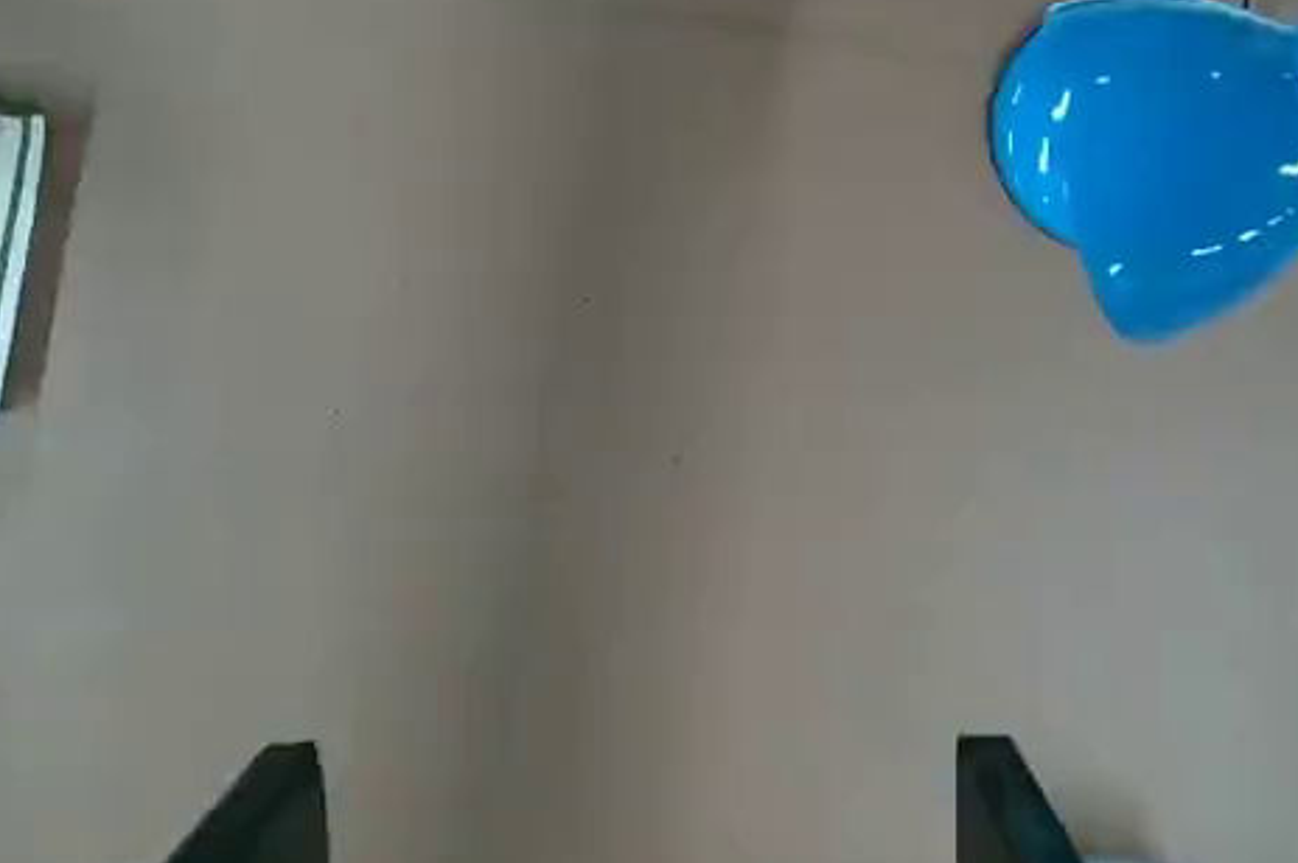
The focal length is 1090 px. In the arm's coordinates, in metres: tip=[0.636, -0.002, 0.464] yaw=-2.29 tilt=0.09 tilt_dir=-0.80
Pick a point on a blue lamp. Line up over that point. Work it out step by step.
Blue lamp: pixel (1184, 138)
Where the gripper would land: (692, 438)
Error right in the image ≈ 0.138 m
Error up in the image ≈ 0.111 m
Image right, in the arm's axes = (cos(yaw), sin(yaw)) = (cos(-2.29), sin(-2.29)) = (-0.659, -0.752)
Image up, in the arm's axes = (-sin(yaw), cos(yaw)) = (0.752, -0.659)
Move = error right × image right + error up × image up = 0.138 × (-0.659, -0.752) + 0.111 × (0.752, -0.659) = (-0.007, -0.177) m
New position = tip + move = (0.636, -0.002) + (-0.007, -0.177) = (0.629, -0.179) m
Length of the move = √((-0.007)² + (-0.177)²) = 0.177 m
Lined up before the move (within 0.02 m)? 0.177 ≥ 0.02, so no
